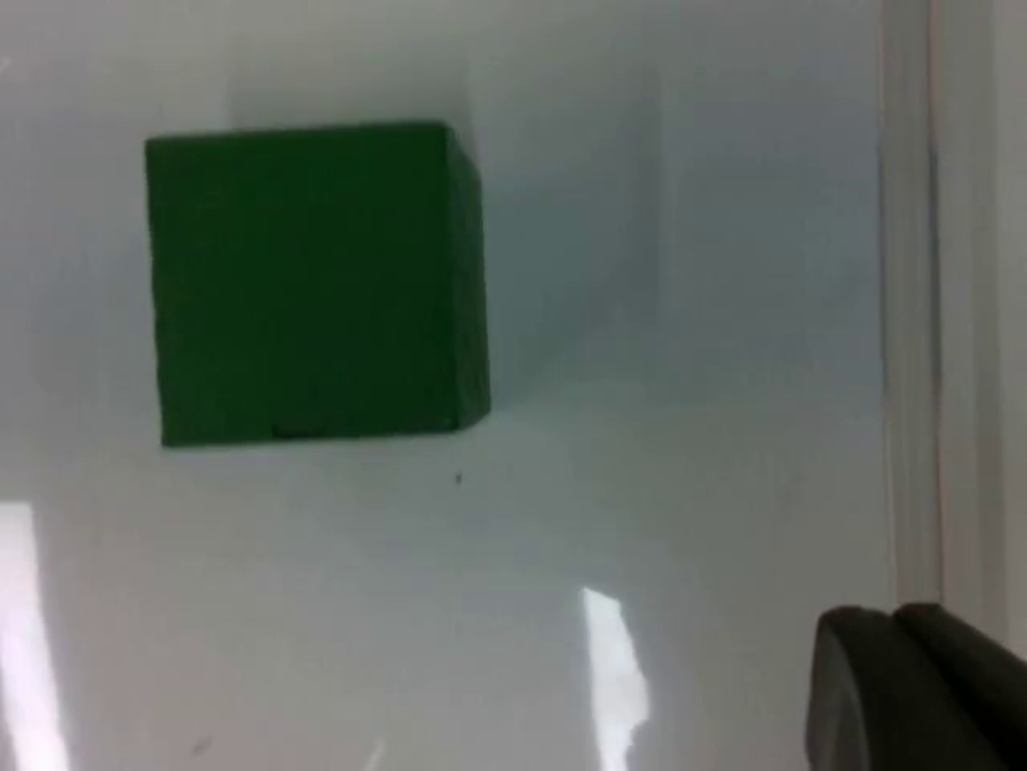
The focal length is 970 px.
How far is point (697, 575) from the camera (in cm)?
20.7
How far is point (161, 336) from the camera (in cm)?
16.7
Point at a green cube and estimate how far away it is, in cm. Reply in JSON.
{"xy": [318, 277], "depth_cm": 16.4}
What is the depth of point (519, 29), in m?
0.209
